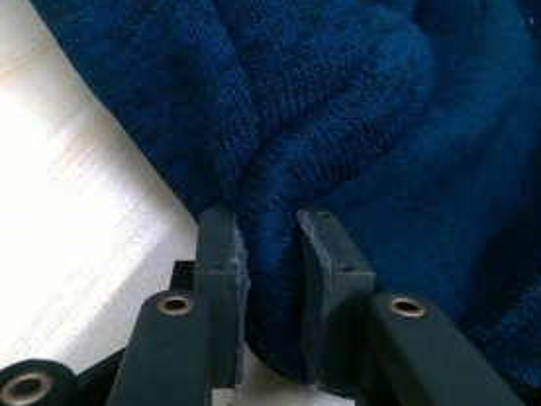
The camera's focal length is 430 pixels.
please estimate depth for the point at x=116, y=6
roughly 0.112 metres

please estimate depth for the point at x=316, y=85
roughly 0.107 metres

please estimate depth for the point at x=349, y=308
roughly 0.078 metres

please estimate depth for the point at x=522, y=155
roughly 0.150 metres

